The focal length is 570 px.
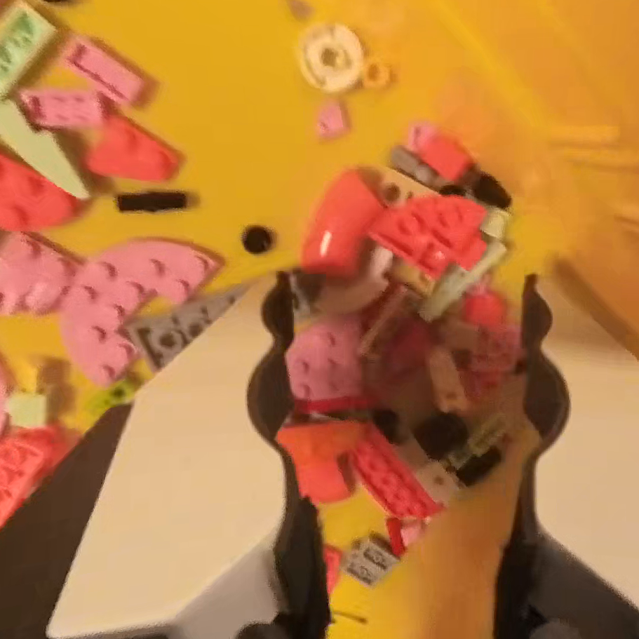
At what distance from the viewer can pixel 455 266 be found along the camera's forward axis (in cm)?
16.6

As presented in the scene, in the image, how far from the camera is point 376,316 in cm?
16.9

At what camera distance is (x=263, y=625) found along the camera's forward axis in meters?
0.07

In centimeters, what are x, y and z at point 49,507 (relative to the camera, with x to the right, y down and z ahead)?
(-3.4, 2.5, 8.1)

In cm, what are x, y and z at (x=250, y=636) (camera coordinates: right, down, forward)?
(-0.7, 3.4, 6.2)

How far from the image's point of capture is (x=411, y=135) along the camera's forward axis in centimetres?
15.4

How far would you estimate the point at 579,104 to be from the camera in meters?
0.09

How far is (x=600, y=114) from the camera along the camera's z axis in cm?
9.0

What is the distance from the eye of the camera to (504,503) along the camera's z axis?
18.9 centimetres

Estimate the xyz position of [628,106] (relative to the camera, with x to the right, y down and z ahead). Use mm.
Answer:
(49, -34, 83)

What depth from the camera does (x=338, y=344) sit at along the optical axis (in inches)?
6.79

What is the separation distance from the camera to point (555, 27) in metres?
0.08
